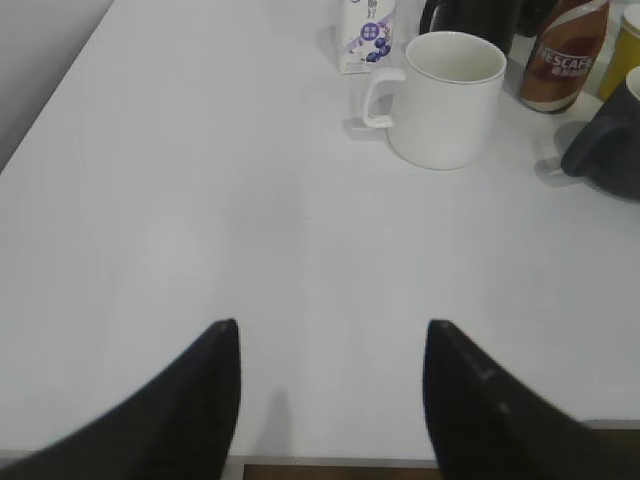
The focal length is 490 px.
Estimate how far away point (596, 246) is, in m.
0.381
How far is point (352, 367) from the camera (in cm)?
31.0
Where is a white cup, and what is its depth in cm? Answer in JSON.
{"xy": [447, 97], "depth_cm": 38.7}
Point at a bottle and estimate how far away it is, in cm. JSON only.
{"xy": [570, 40], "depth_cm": 44.4}
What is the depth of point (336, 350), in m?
0.317
